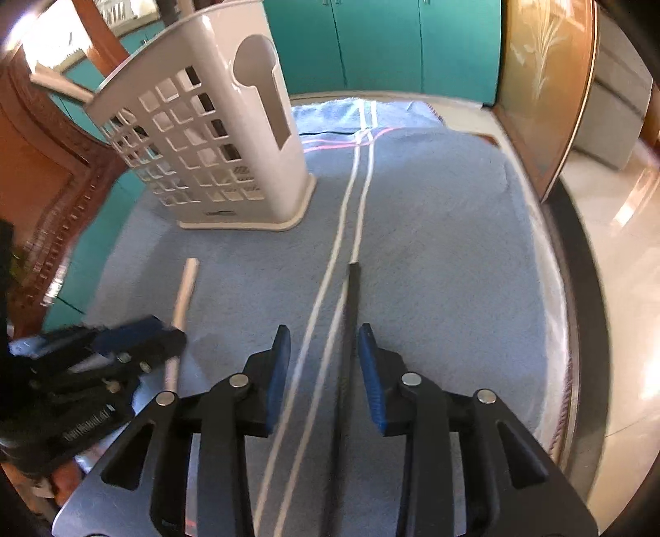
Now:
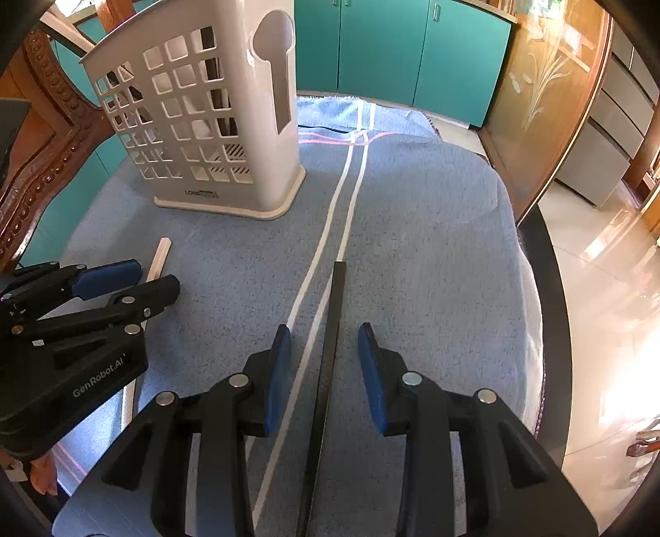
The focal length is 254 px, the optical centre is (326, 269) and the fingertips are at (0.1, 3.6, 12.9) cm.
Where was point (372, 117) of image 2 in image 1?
[374, 115]
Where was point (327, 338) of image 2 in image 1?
[346, 339]
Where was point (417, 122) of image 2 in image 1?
[419, 113]
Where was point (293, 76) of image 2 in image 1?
[284, 93]
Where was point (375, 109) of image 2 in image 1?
[375, 106]
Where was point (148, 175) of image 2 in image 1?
[168, 202]
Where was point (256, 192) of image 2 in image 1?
[269, 206]
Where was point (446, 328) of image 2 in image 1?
[462, 318]
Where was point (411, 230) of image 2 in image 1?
[422, 224]
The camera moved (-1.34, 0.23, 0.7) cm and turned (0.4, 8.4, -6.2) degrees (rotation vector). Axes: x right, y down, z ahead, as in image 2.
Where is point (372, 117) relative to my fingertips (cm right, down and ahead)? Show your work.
Same point in image 1: (374, 115)
Lens distortion: too large to triangulate
Depth by eye ≈ 21.4 cm
Right of the camera ≈ 4.5 cm
Down from the camera ≈ -14.8 cm
Offset = (right, down, depth) − fingertips = (4.5, -14.8, 21.4) − (0.1, 3.6, 12.9) = (4.4, -18.4, 8.5) cm
Between the fingers? no
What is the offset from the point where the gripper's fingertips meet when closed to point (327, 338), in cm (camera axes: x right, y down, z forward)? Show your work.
Same point in image 1: (346, 339)
Lens distortion: small
Without the rotation = (346, 339) rotated by (-0.4, -8.4, 6.2) degrees = (301, 341)
Disparity in x = 301 − 327 = -26 px
Pixels from centre = 301 − 326 = -25 px
Depth = (focal length × move right − pixels from centre × move ahead) ÷ disparity = (254 × (-1.34) − (-25) × 0.7) ÷ (-26) = (-340.36 − (-17.5)) ÷ (-26) = -322.86 ÷ (-26) = 12.4 cm
Right of the camera = (x − centre x) × depth ÷ focal length = (327 − 326) × 12.4 ÷ 254 = 0.0 cm
Down from the camera = (y − centre y) × depth ÷ focal length = (338 − 269) × 12.4 ÷ 254 = 3.4 cm
Offset = (right, down, depth) − fingertips = (0.0, 3.4, 12.4) − (0.1, 3.6, 12.9) = (-0.1, -0.2, -0.5) cm
Between the fingers? yes
